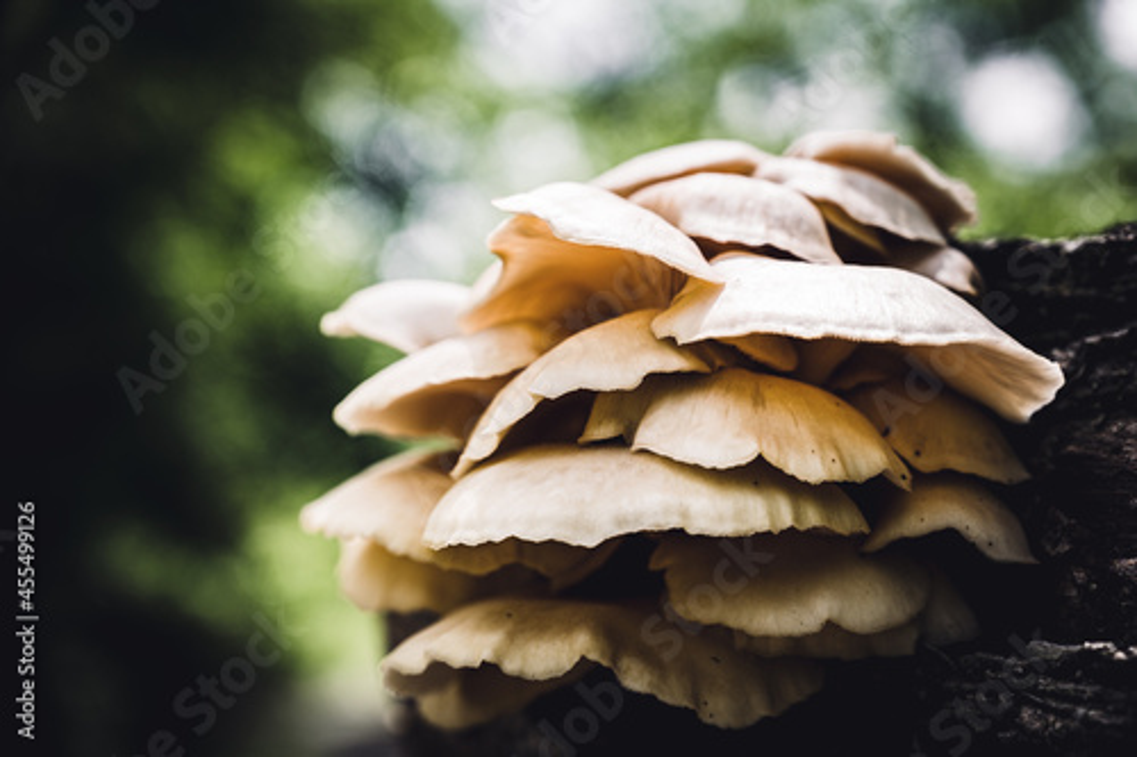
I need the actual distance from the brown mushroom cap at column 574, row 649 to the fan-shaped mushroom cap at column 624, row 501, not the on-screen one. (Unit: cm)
4.0 cm
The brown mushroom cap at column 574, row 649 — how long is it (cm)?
9.9 cm
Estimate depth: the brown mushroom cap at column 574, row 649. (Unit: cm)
19.2 cm
